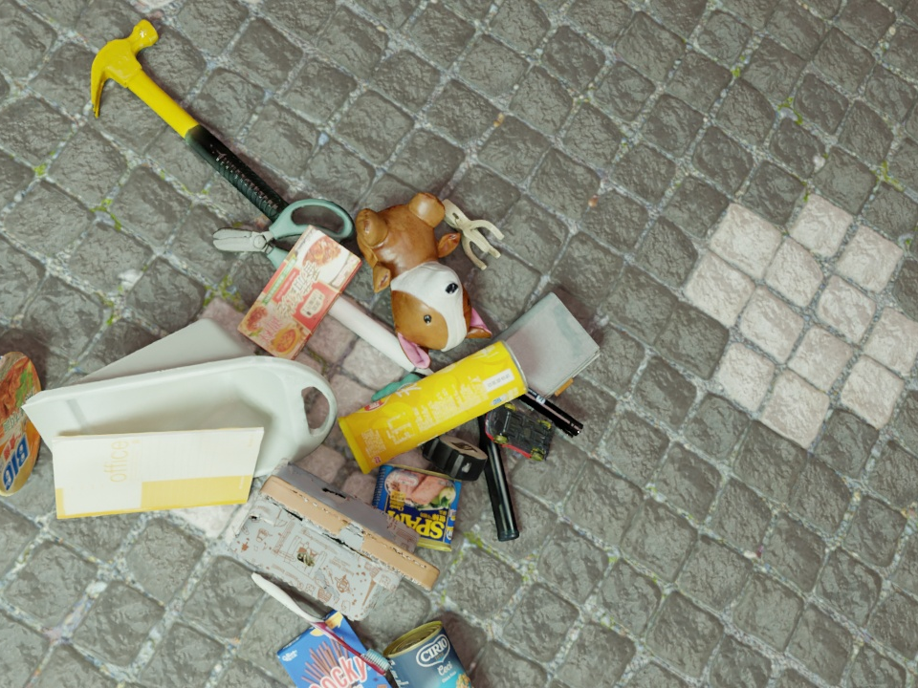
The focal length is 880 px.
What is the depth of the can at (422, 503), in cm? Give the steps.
Edges: (372, 501), (456, 517)
Physical size parallel to the image plane ≈ 10.0 cm
Size in pixels = √((456 − 372)² + (517 − 501)²) = 86 px
Distance from the camera = focal length × physical size / size in pixels = 880 × 10.0 / 86 = 102.3 cm
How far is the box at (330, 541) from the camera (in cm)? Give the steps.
Edges: (254, 496), (428, 589)
Physical size parallel to the image plane ≈ 20.0 cm
Size in pixels = √((428 − 254)² + (589 − 496)²) = 197 px
Distance from the camera = focal length × physical size / size in pixels = 880 × 20.0 / 197 = 89.3 cm
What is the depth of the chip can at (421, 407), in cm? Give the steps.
Edges: (348, 447), (516, 363)
Physical size parallel to the image plane ≈ 21.5 cm
Size in pixels = √((516 − 348)² + (447 − 363)²) = 188 px
Distance from the camera = focal length × physical size / size in pixels = 880 × 21.5 / 188 = 100.6 cm
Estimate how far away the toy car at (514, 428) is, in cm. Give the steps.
Edges: (483, 417), (550, 448)
Physical size parallel to the image plane ≈ 8.9 cm
Size in pixels = √((550 − 483)² + (448 − 417)²) = 74 px
Distance from the camera = focal length × physical size / size in pixels = 880 × 8.9 / 74 = 105.8 cm
